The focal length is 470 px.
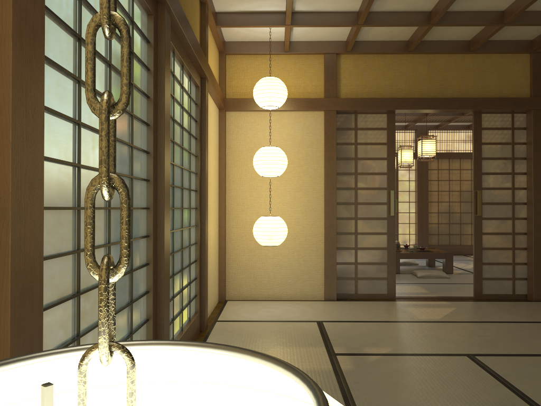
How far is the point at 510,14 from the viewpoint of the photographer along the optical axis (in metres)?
4.51

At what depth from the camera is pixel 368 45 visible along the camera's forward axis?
5.47 meters

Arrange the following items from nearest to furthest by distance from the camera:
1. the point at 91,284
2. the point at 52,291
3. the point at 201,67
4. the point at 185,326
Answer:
the point at 52,291
the point at 91,284
the point at 185,326
the point at 201,67

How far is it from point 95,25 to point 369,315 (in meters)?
4.78

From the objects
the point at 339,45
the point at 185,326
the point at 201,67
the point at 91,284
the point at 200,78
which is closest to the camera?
the point at 91,284

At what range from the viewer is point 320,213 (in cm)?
553

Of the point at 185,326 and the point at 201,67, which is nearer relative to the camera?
the point at 185,326

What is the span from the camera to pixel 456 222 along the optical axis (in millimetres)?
10824

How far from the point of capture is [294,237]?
5529 millimetres

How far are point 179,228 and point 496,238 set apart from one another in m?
4.05

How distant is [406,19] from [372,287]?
3007 mm

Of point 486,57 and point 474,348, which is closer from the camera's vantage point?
point 474,348

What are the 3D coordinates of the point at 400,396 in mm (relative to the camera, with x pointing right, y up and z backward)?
(738, -1102, -2665)

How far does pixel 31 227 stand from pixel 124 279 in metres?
0.99

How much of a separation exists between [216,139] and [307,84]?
128 cm

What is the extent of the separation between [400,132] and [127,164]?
9546mm

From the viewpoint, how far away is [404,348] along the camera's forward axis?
3.58 m

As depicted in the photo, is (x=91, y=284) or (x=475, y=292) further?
(x=475, y=292)

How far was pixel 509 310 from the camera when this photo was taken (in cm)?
491

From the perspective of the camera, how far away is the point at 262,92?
4721 mm

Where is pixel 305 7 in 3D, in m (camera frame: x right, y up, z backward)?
(0.34, 1.91, -4.58)

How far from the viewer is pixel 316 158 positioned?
553cm

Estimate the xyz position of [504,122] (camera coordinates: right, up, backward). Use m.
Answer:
(2.82, 0.96, -5.64)
